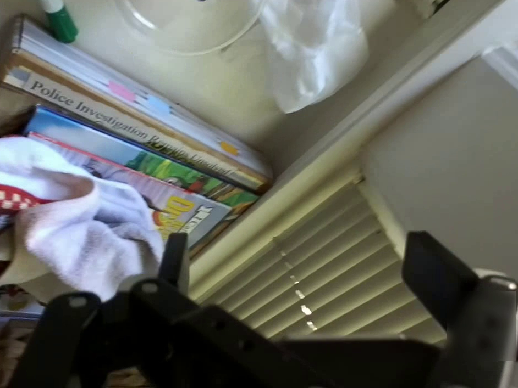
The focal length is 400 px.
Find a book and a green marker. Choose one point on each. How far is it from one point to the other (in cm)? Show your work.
Book: at (53, 77), depth ~ 30.8 cm
Green marker: at (62, 23), depth ~ 31.4 cm
Difference across the image ~ 4.4 cm
Depth difference = 31.4 - 30.8 = 0.6 cm
Straight-line distance = sqrt(difference across the image**2 + depth difference**2) = sqrt(4.4**2 + 0.6**2) = 4.4 cm
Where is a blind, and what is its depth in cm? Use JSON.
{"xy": [319, 284], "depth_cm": 46.1}
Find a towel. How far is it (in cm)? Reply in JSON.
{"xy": [14, 219], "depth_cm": 33.2}
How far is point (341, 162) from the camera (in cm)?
45.0
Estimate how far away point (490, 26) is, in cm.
34.3
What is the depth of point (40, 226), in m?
0.33
